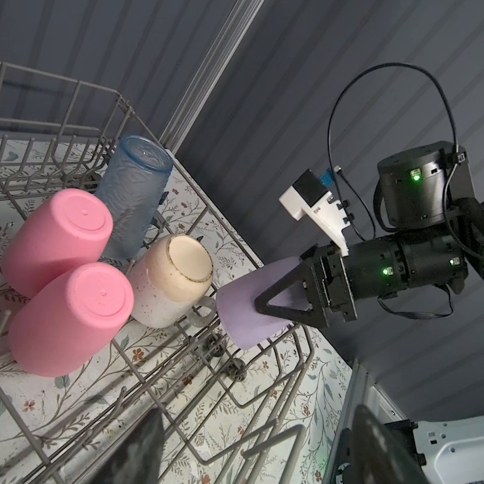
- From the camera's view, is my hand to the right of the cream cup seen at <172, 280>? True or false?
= true
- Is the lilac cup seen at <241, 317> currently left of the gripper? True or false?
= true
